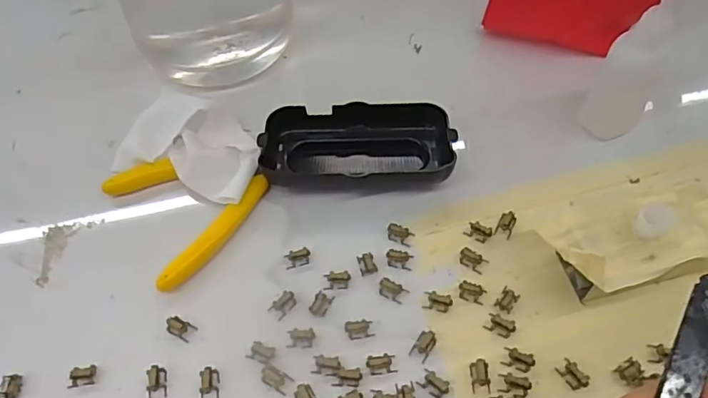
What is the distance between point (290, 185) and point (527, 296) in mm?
145

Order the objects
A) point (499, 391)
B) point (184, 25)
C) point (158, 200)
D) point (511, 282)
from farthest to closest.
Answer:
point (184, 25)
point (158, 200)
point (511, 282)
point (499, 391)

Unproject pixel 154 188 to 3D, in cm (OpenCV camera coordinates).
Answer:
(-12.0, -0.6, 31.5)

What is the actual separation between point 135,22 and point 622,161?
0.324 metres

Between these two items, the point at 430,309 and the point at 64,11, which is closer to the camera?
the point at 430,309

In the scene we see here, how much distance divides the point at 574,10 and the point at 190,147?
255mm

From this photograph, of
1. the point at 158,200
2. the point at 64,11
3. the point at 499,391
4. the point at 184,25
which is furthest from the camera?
the point at 64,11

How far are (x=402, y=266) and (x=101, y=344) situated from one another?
6.30 inches

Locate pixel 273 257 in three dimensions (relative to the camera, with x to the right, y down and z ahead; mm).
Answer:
(-45, 32, 292)

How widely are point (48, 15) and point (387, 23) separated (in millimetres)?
272

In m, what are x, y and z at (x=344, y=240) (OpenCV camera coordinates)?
(-0.005, 0.023, 0.296)

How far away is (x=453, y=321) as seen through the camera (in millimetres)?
266

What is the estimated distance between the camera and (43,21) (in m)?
0.415

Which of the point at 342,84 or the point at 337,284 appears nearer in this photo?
the point at 337,284

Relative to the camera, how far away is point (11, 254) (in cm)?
29.6

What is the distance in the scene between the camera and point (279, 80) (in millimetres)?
374

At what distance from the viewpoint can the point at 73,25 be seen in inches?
16.33

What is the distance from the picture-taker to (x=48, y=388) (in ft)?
0.839

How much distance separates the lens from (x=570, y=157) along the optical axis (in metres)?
0.323

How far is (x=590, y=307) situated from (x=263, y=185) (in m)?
0.189

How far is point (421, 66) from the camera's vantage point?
37.4 cm

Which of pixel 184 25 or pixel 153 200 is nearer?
pixel 153 200

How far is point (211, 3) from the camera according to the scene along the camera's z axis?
1.207 ft
